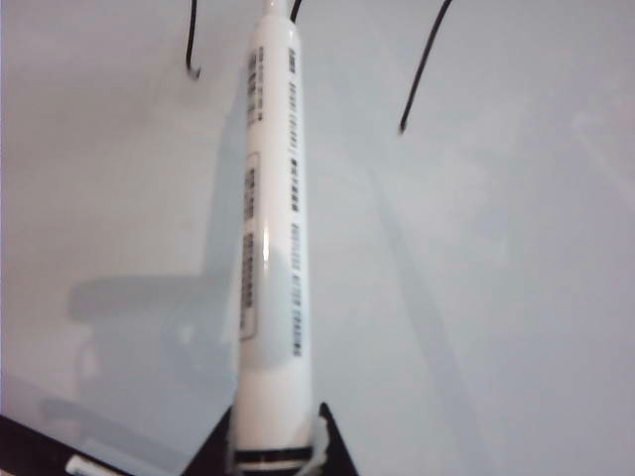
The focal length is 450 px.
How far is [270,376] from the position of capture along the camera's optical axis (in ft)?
0.29

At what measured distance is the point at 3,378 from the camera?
0.36 metres

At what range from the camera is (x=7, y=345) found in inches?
13.24

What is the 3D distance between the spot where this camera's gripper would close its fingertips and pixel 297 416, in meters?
0.01

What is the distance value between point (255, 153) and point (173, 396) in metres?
0.27

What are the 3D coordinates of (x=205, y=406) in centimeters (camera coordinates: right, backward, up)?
(-8.5, -32.7, -12.3)

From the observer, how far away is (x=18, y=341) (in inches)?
13.15

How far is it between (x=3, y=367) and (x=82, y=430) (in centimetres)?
8.0

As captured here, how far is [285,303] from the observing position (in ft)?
0.32

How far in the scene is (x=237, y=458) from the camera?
0.08m

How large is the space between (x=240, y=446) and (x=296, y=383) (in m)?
0.01

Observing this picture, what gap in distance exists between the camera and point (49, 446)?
0.39m

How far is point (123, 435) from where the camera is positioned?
360 mm

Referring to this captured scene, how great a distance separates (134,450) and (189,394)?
9.2 cm

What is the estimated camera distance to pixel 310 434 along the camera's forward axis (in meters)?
0.09

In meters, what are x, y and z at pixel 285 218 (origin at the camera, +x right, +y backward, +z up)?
(-0.009, -0.104, 0.004)

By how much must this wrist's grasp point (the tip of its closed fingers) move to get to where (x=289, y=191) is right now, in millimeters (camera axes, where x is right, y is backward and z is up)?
(1, -11, 48)

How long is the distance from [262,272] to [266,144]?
33 mm

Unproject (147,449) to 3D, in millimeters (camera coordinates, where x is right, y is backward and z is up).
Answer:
(-140, -362, -170)

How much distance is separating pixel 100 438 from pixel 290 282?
0.36 metres
